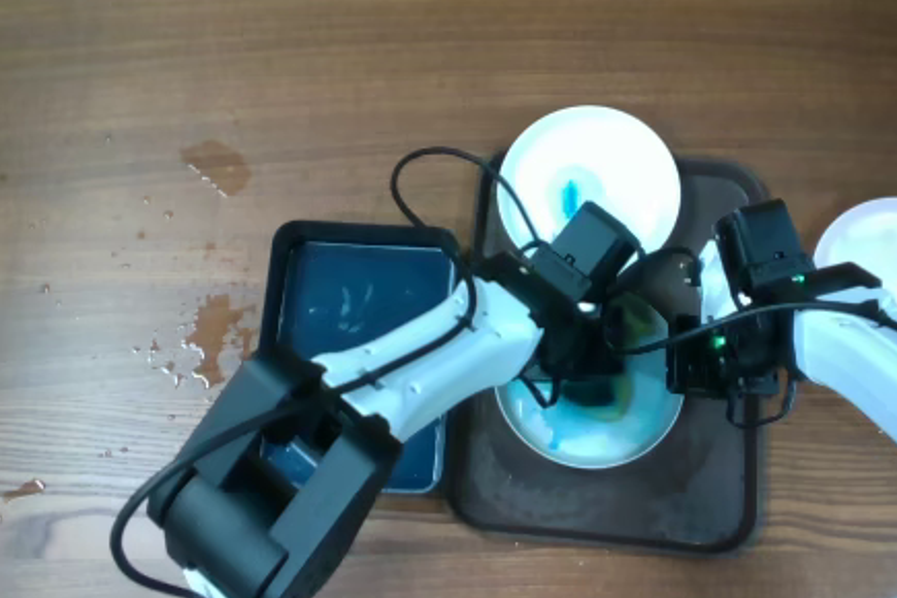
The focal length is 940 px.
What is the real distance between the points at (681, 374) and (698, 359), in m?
0.022
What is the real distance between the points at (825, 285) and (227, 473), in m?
0.414
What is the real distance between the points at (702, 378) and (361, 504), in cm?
42.4
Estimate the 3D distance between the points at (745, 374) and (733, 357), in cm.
1.9
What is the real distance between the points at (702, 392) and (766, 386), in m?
0.060
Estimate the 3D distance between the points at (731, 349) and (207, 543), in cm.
46.0
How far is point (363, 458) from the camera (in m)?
0.459
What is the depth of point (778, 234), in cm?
72.6
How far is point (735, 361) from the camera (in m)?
0.777
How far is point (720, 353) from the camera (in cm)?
79.1
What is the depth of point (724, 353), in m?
0.785
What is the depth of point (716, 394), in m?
0.826
